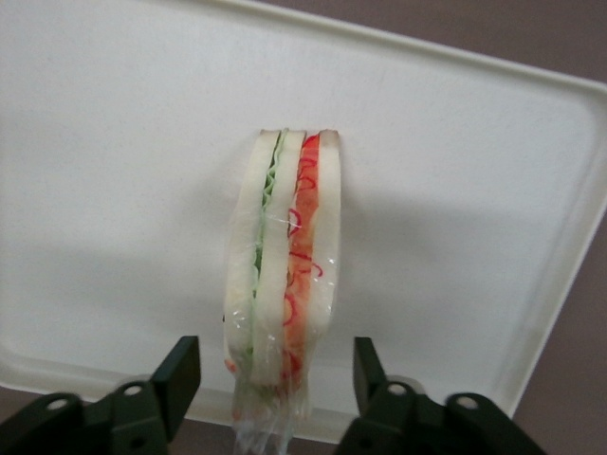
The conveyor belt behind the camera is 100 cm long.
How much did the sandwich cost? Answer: Can't tell from the photo
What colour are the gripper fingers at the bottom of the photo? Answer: Black
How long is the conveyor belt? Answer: The conveyor belt is 100 cm long.
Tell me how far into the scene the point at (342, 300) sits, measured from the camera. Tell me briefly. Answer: Estimated at 24.8 centimeters.
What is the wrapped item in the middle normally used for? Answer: Eating, as a snack or meal
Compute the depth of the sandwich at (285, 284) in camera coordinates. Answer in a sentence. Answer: It's roughly 15.8 centimeters from the lens.
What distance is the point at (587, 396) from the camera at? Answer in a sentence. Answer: Its depth is about 27.0 centimeters.
